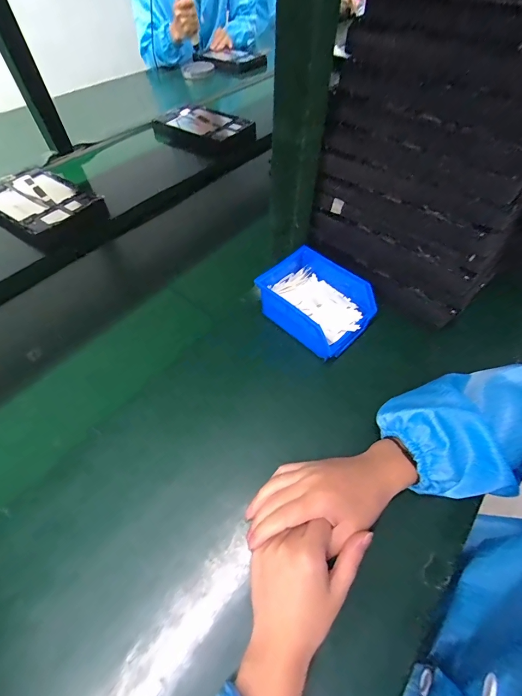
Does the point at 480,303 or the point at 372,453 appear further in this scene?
the point at 480,303

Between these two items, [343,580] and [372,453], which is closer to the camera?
[343,580]

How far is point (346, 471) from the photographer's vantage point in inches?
12.20

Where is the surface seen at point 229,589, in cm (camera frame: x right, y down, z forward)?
(-3.0, 22.7, 30.1)

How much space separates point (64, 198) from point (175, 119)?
0.48m

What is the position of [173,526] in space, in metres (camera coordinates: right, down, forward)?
(-0.145, 0.297, 0.528)

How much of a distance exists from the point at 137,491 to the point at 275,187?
0.54 m

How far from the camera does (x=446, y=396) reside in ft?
1.08

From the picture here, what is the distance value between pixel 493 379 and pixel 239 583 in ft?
1.12

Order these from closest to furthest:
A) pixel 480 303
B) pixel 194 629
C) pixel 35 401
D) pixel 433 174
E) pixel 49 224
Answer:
pixel 194 629, pixel 433 174, pixel 35 401, pixel 49 224, pixel 480 303

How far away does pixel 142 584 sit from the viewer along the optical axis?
0.47 metres

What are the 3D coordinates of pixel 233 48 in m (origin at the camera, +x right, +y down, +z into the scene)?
(-0.122, -1.328, 1.416)

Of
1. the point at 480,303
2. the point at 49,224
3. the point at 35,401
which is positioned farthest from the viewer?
the point at 480,303

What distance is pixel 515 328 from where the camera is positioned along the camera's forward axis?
82.0cm

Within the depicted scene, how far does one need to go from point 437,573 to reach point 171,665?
0.26 meters

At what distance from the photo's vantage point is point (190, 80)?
1.26 meters

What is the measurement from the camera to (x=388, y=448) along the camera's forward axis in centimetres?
33.5

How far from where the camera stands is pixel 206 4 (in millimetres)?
1517

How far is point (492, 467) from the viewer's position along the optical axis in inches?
12.02

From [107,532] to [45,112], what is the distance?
2.982 ft

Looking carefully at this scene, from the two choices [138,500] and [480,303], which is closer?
[138,500]

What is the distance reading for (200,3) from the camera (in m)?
1.51

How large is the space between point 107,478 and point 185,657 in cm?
30.5
